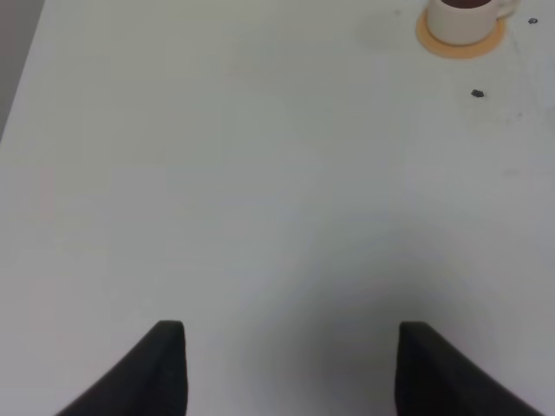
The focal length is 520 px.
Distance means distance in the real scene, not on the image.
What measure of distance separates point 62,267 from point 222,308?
5.00 inches

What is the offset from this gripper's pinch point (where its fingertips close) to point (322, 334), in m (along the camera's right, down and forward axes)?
(0.021, 0.048, 0.202)

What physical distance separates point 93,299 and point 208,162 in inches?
5.04

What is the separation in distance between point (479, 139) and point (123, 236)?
10.30 inches

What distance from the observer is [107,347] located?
34.7cm

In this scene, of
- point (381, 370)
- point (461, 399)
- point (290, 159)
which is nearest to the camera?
point (461, 399)

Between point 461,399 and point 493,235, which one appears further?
point 493,235

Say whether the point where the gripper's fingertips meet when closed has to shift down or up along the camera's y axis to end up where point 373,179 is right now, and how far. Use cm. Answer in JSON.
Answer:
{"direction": "up", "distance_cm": 5.0}

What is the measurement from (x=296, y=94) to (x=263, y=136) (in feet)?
0.15

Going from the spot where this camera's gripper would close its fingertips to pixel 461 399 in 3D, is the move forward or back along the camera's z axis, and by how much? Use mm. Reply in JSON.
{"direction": "back", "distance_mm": 37}

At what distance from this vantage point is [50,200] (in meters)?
0.41

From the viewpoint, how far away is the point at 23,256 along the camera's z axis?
39.5cm

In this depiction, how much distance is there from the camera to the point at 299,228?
36.1 cm

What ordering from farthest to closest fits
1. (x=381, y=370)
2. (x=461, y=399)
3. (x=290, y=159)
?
(x=290, y=159), (x=381, y=370), (x=461, y=399)

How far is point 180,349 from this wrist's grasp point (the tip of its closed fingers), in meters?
0.03

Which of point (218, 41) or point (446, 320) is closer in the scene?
point (446, 320)

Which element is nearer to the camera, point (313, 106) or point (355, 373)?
point (355, 373)

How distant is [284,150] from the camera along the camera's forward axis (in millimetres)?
394

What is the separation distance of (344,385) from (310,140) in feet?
0.58

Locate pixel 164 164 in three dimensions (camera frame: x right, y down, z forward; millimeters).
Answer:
(-92, -35, 409)

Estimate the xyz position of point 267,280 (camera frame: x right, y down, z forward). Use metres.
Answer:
(-0.010, 0.047, 0.348)

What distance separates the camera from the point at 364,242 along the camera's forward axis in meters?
0.35

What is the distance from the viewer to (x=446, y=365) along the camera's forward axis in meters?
0.10

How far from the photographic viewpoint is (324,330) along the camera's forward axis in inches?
12.84

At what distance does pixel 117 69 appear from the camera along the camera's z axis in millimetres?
469

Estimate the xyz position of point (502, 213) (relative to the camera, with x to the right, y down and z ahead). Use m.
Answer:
(0.141, 0.003, 0.339)

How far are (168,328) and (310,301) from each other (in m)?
0.23
